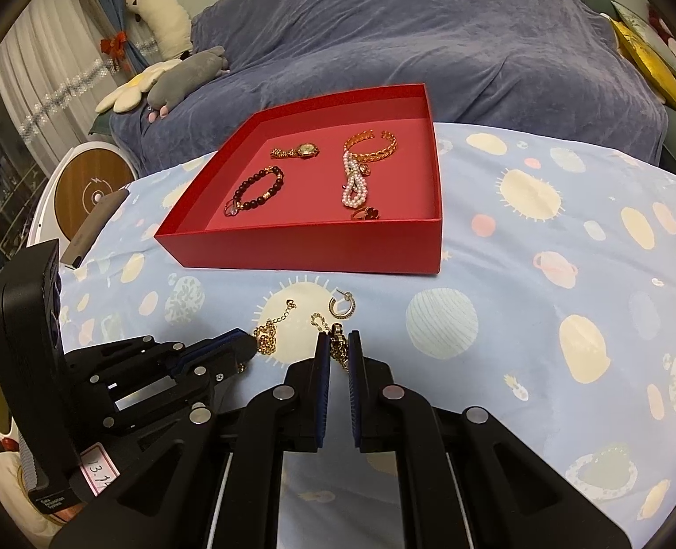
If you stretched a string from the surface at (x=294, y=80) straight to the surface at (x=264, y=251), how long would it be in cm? 70.8 cm.
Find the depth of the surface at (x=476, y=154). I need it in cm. 23.7 cm.
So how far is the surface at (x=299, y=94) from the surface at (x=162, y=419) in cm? 80.9 cm.
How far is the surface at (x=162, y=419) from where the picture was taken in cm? 9.4 cm.
